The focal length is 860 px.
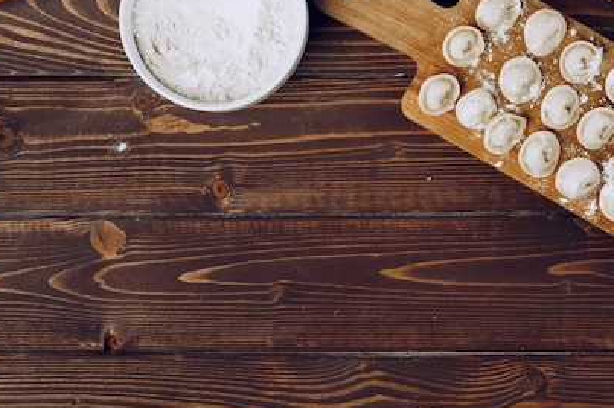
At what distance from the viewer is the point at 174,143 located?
756mm

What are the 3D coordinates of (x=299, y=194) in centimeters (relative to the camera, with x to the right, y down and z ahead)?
(-1, -1, 75)

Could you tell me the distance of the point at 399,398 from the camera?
0.75 meters

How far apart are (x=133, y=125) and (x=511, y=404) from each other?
0.41 meters

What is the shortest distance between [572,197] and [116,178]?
15.4 inches

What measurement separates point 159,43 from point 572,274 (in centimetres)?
40

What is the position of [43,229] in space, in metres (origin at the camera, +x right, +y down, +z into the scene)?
(-0.23, 0.02, 0.77)

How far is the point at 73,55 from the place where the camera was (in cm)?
76

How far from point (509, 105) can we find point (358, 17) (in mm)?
147

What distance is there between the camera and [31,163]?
0.77 metres

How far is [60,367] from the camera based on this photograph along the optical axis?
2.56 ft

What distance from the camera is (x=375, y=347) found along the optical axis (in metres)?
0.75

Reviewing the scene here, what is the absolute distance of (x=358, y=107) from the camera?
2.42 ft

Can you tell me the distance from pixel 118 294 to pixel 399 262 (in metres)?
0.25

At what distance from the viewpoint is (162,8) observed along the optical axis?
0.70 meters

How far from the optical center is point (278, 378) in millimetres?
763

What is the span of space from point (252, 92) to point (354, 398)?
282mm

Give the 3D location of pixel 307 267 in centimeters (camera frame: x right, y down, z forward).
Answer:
(0, 6, 75)
